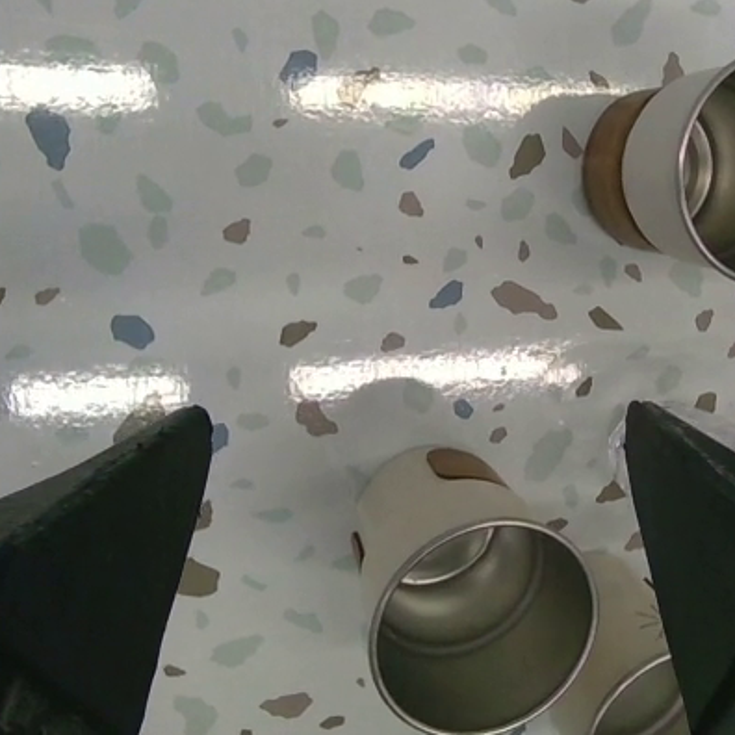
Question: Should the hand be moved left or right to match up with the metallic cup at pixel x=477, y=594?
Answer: Right!

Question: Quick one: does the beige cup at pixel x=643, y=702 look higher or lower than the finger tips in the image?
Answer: In the image, the beige cup at pixel x=643, y=702 appears lower than the finger tips.

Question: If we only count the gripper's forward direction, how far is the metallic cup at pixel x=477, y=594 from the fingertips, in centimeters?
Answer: Looks like 2.6 cm.

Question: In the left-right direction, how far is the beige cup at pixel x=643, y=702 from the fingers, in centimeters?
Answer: Roughly 9.0 cm to the right for the beige cup at pixel x=643, y=702.

